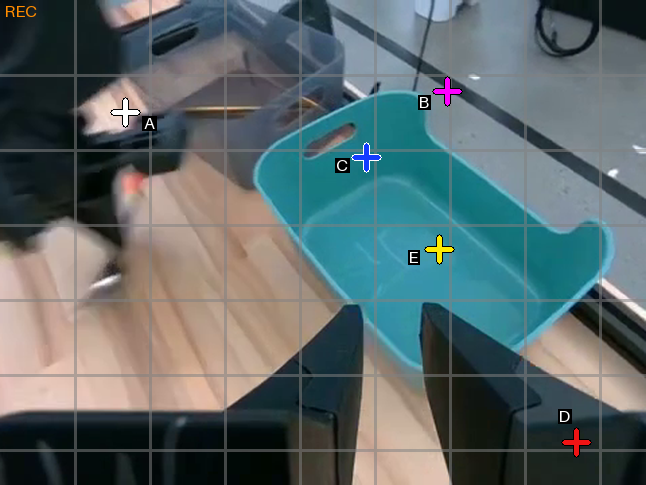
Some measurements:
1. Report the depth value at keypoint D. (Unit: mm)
~44 millimeters
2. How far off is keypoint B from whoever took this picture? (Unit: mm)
~1821 millimeters
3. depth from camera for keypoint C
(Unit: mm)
~353 millimeters
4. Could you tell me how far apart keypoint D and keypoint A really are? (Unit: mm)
~536 millimeters
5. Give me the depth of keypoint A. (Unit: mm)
~494 millimeters
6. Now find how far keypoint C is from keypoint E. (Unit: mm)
~95 millimeters
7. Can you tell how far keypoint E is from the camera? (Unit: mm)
~328 millimeters
